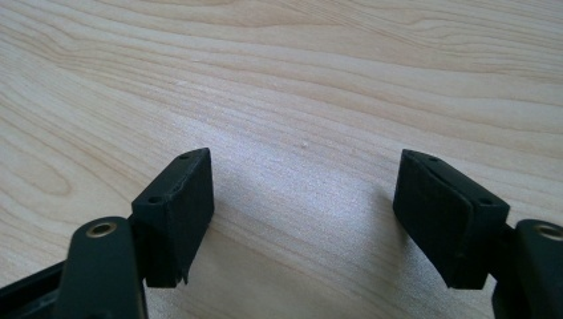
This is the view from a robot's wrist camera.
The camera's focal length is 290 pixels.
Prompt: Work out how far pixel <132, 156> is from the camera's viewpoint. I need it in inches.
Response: Around 4.5 in.

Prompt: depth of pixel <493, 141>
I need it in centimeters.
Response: Approximately 11.9 cm.

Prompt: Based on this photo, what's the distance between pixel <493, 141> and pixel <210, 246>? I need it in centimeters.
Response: Somewhere around 12.0 cm.

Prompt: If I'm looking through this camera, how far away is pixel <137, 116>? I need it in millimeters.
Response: It's about 124 mm away.

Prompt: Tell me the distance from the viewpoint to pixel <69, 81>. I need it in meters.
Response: It's 0.133 m away.

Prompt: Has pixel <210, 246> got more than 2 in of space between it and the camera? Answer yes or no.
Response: yes

